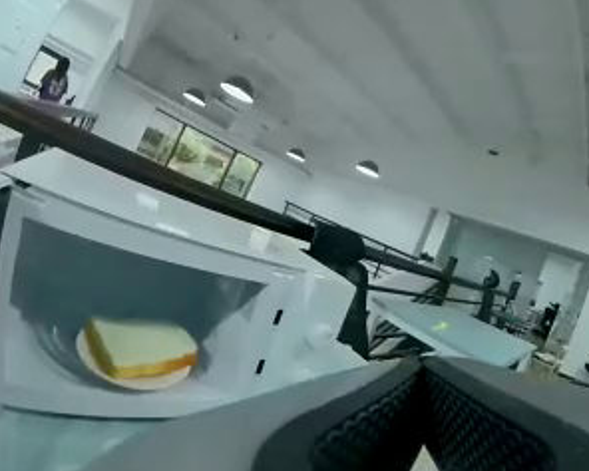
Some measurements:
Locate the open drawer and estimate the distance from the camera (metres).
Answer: I don't see any open drawer in this image.
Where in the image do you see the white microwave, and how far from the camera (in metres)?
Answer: (172, 291), 0.61 m
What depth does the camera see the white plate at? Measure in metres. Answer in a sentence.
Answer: It's 0.38 m away.
